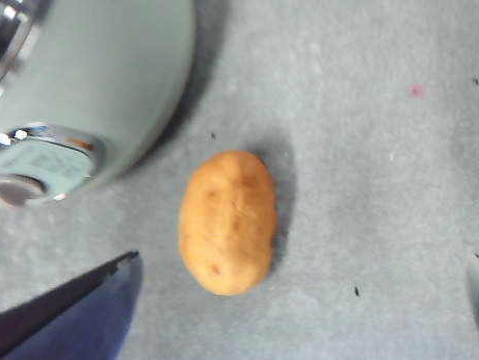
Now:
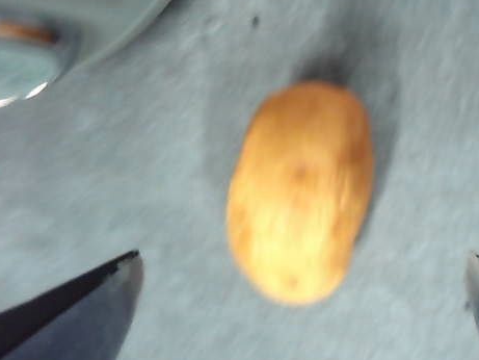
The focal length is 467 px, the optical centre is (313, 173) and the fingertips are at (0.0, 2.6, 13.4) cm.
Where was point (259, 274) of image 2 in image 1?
[195, 268]
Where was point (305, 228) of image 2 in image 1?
[216, 227]
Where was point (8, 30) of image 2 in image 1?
[65, 140]
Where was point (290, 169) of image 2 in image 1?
[205, 192]
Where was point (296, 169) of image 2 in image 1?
[209, 192]
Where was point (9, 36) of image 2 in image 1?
[64, 144]
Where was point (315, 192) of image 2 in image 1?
[220, 203]
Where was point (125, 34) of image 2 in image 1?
[133, 148]
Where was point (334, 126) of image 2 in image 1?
[230, 164]
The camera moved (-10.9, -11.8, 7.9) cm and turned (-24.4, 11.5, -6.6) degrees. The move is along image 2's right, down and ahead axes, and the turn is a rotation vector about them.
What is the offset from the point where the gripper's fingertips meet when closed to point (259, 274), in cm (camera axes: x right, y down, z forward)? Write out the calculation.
In image 1: (195, 268)
Lens distortion: small
With the camera's turn undone = (195, 268) rotated by (24.4, -11.5, 6.6) degrees = (86, 44)
Disparity in y = 44 - 274 = -230 px
Pixels from centre = 44 - 173 = -129 px
Depth = (focal length * move down - pixels from centre * move ahead) / disparity = (467 * (-11.8) - (-129) * 7.9) / (-230) = (-5510.6 - (-1019.1)) / (-230) = -4491.5 / (-230) = 19.5 cm
Right of the camera = (x - centre x) * depth / focal length = (259 - 313) * 19.5 / 467 = -2.3 cm
Down from the camera = (y - centre y) * depth / focal length = (274 - 173) * 19.5 / 467 = 4.2 cm
From the fingertips = (right, down, depth) - fingertips = (-2.3, 4.2, 19.5) - (0.0, 2.6, 13.4) = (-2.3, 1.6, 6.1) cm
Would closing now pinch that exact spot? no
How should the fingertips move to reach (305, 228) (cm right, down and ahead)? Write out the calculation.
In image 1: (216, 227)
Lens distortion: small
With the camera's turn undone = (216, 227) rotated by (24.4, -11.5, 6.6) degrees = (110, 0)
Disparity in y = 0 - 228 = -228 px
Pixels from centre = 0 - 173 = -173 px
Depth = (focal length * move down - pixels from centre * move ahead) / disparity = (467 * (-11.8) - (-173) * 7.9) / (-228) = (-5510.6 - (-1366.7)) / (-228) = -4143.9 / (-228) = 18.2 cm
Right of the camera = (x - centre x) * depth / focal length = (305 - 313) * 18.2 / 467 = -0.3 cm
Down from the camera = (y - centre y) * depth / focal length = (228 - 173) * 18.2 / 467 = 2.1 cm
From the fingertips = (right, down, depth) - fingertips = (-0.3, 2.1, 18.2) - (0.0, 2.6, 13.4) = (-0.3, -0.5, 4.8) cm
Would closing now pinch that exact spot? no
